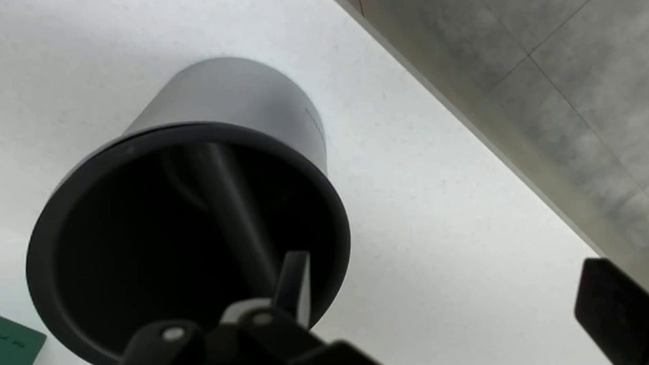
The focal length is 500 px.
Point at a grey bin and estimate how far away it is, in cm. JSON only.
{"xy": [239, 91], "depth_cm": 31.9}
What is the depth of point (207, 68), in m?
0.367
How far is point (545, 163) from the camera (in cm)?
148.4
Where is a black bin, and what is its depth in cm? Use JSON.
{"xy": [137, 269], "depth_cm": 35.6}
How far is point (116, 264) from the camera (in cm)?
33.7
